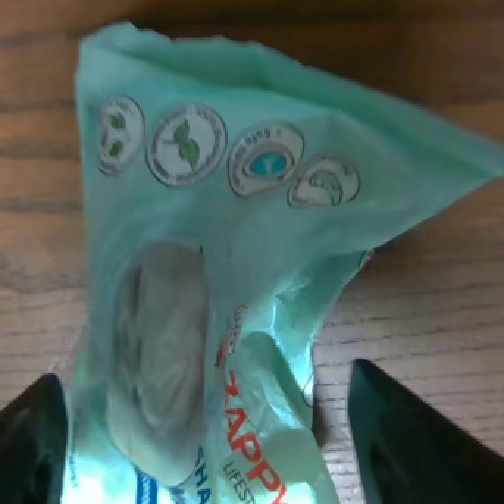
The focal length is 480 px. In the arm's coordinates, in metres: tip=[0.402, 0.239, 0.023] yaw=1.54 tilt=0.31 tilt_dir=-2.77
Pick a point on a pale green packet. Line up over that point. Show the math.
Pale green packet: pixel (215, 240)
Spot straight below the gripper: (194, 412)
Offset right in the picture ≈ 0.004 m
Offset up in the picture ≈ 0.035 m
Picture right, in the arm's axes = (cos(yaw), sin(yaw)) = (cos(1.54), sin(1.54)) = (0.031, 1.000)
Picture up, in the arm's axes = (-sin(yaw), cos(yaw)) = (-1.000, 0.031)
Move = offset right · picture right + offset up · picture up = 0.004 · (0.031, 1.000) + 0.035 · (-1.000, 0.031) = (-0.035, 0.005) m
Goal = tip + move = (0.402, 0.239) + (-0.035, 0.005) = (0.367, 0.244) m
Length of the move = √((-0.035)² + 0.005²) = 0.035 m
Already lined up (within 0.02 m)? 0.035 ≥ 0.02, so no
